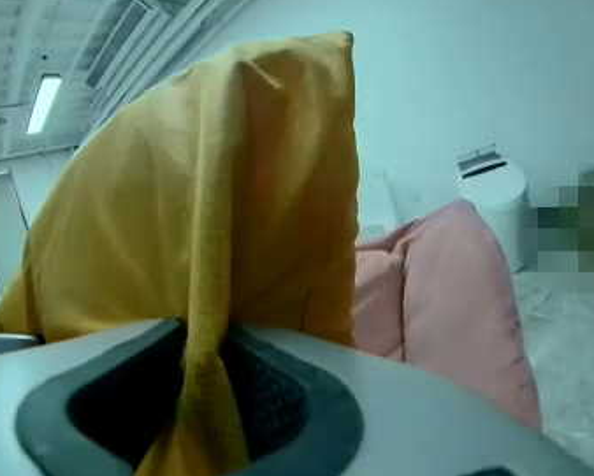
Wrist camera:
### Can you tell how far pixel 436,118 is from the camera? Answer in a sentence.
Along the camera's viewing axis, pixel 436,118 is 5.9 ft out.

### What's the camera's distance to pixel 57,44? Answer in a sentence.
Relative to the camera, pixel 57,44 sits at a depth of 4.3 ft.

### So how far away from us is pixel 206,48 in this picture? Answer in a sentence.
In this image, the depth of pixel 206,48 is roughly 7.0 ft.

